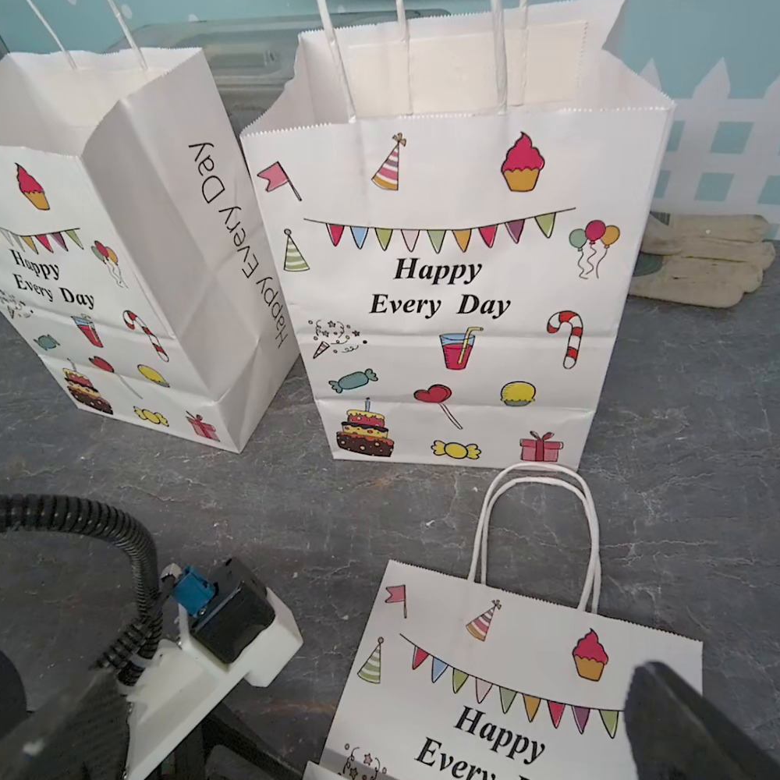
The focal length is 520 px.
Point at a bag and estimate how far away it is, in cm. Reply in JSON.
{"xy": [456, 146], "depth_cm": 25.9}
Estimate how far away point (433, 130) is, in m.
0.26
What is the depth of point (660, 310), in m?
0.53
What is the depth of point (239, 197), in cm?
43.3
